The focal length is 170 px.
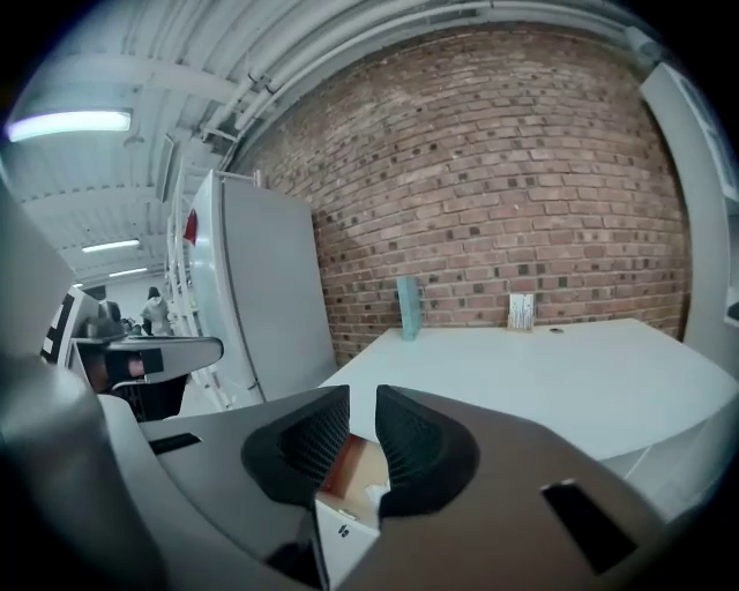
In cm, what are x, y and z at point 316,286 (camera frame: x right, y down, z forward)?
(-27.2, -6.0, 91.4)

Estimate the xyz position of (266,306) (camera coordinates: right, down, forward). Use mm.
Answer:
(-407, 34, 644)

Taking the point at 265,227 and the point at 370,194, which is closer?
the point at 265,227

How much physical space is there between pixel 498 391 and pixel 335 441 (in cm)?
39.3

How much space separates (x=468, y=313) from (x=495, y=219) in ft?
1.31

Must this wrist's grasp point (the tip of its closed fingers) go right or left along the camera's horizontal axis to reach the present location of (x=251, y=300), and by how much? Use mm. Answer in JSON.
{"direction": "left", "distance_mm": 432}

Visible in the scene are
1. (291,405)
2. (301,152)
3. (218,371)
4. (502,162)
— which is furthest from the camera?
(301,152)

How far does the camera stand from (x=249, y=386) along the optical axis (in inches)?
21.16

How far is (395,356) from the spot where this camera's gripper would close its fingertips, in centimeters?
49.2

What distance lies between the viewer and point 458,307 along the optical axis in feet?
2.29

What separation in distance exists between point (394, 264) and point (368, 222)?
0.815 feet

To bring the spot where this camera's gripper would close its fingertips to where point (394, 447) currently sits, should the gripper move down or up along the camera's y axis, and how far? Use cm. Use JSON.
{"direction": "down", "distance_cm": 3.2}

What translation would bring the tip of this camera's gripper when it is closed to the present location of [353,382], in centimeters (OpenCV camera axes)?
(-3.0, 17.8, 34.2)

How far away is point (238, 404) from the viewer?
26.59 inches

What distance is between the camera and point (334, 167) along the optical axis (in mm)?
834

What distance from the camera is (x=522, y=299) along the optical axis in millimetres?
531

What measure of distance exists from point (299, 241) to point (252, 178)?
827 mm

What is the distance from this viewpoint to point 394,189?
723 millimetres

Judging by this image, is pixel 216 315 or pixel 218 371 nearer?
pixel 216 315

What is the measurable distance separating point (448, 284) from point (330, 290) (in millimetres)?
636

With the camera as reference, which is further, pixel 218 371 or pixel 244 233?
pixel 218 371

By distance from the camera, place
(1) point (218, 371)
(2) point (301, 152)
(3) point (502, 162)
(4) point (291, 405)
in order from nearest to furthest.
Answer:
(4) point (291, 405) < (3) point (502, 162) < (1) point (218, 371) < (2) point (301, 152)

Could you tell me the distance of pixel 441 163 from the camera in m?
0.60

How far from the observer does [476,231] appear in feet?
1.99

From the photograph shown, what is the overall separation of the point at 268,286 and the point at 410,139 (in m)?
0.92

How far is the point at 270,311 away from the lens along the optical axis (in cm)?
66.2

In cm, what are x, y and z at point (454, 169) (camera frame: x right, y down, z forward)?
(36.1, -53.8, 58.5)
